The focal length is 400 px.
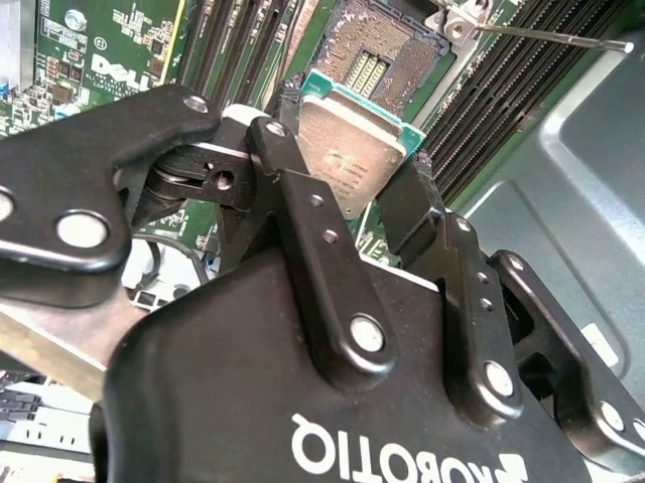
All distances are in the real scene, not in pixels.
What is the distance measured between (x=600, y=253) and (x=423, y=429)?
0.437ft

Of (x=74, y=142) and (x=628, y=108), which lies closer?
(x=74, y=142)

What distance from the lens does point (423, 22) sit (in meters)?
0.166

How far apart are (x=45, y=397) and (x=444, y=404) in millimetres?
237

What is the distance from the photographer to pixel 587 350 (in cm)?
8.9

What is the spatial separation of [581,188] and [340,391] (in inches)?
6.43

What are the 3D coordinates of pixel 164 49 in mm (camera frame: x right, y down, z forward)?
(-68, -83, 173)

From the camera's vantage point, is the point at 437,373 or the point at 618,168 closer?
the point at 437,373

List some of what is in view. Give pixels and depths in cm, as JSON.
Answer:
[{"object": "cpu", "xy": [349, 151], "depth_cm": 12.8}, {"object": "thin locking lever", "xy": [544, 38], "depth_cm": 13.2}]

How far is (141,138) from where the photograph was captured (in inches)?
2.86

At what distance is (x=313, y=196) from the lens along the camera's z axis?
0.079m

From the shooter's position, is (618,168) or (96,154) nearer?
(96,154)

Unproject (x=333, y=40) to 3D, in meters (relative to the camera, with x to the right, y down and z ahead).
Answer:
(0.005, -0.085, 0.169)

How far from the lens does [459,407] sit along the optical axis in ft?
0.208

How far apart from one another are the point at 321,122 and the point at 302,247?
0.067 metres

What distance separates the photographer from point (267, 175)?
8.5cm

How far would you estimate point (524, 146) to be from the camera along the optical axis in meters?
0.204

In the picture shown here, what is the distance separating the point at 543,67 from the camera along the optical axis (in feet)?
0.591
